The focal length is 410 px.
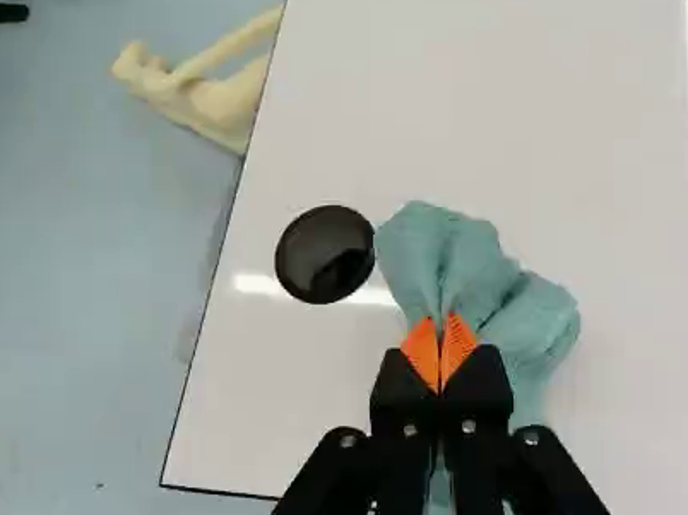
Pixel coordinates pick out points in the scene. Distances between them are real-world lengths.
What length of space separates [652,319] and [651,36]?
27.0 cm

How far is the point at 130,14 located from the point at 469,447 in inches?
86.95

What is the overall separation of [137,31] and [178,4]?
0.19 m

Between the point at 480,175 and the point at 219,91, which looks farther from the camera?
the point at 219,91

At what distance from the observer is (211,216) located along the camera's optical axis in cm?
138.4

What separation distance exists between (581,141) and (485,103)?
9.1 centimetres

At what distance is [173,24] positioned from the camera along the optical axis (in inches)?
69.37

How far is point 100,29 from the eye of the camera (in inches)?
74.16

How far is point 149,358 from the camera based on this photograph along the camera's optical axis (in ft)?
4.20

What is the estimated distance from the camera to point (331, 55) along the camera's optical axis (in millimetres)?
417

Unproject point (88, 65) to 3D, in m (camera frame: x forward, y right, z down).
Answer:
(1.822, -0.958, -0.736)

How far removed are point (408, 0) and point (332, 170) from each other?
0.21 metres

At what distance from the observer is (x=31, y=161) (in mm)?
1709

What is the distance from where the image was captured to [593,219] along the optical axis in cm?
28.5

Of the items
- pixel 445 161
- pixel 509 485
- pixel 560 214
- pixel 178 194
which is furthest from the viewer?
pixel 178 194

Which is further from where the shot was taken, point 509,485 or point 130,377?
point 130,377

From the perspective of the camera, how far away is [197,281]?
51.95 inches

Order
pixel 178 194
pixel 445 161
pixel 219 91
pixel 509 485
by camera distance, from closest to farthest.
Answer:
pixel 509 485, pixel 445 161, pixel 219 91, pixel 178 194

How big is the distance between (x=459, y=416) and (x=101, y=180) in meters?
1.69

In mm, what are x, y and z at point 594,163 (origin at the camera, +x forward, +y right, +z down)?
(301, 204, -78)

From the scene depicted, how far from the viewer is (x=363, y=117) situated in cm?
38.0

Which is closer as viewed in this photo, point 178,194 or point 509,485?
point 509,485

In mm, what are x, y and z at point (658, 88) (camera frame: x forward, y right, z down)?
(307, 271, -150)
